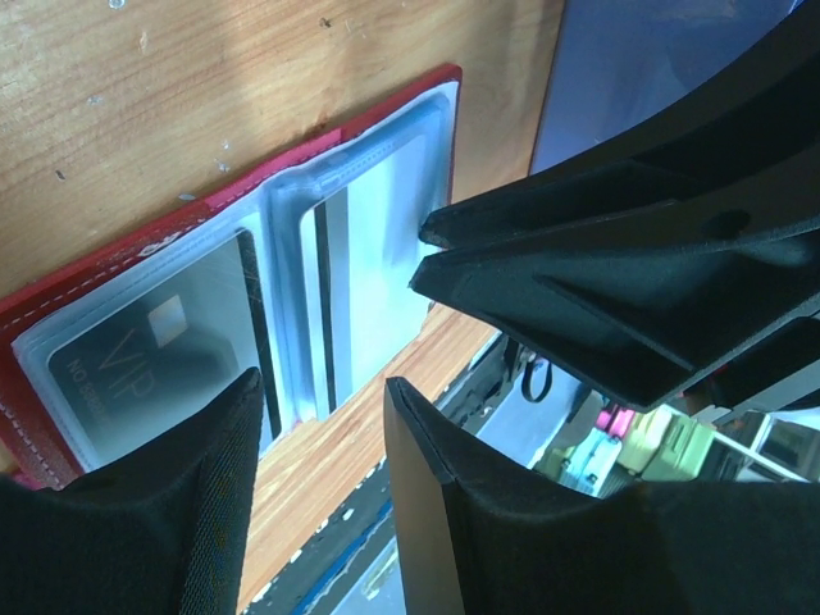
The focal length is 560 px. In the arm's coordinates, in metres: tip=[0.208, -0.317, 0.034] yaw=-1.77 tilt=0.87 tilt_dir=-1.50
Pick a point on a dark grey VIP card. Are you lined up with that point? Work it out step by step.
Dark grey VIP card: pixel (153, 361)
Spot straight below the gripper: (273, 348)
Gap right in the image ≈ -0.037 m
Gap up in the image ≈ 0.019 m (measured in the arm's xy plane; from this camera angle, the point appears below the landing spot)
Image right, in the arm's axes = (cos(yaw), sin(yaw)) = (cos(-1.77), sin(-1.77)) = (-0.198, -0.980)
Image up, in the arm's axes = (-sin(yaw), cos(yaw)) = (0.980, -0.198)
Move = gap right × image right + gap up × image up = -0.037 × (-0.198, -0.980) + 0.019 × (0.980, -0.198) = (0.026, 0.032) m
New position = tip + move = (0.208, -0.317) + (0.026, 0.032) = (0.234, -0.285) m
Distance to move = √(0.026² + 0.032²) = 0.041 m
Lined up (within 0.02 m)? 0.041 ≥ 0.02, so no
